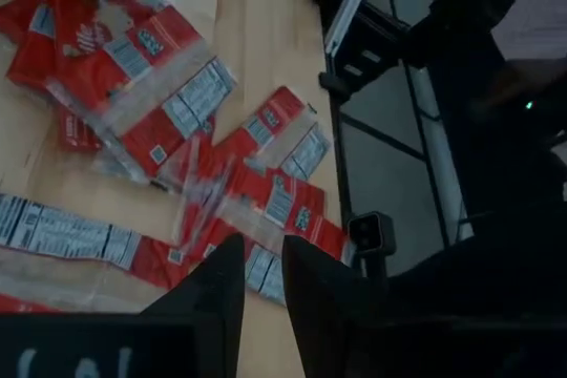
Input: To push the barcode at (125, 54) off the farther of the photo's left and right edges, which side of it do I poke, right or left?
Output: left
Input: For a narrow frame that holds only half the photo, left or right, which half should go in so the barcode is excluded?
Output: right
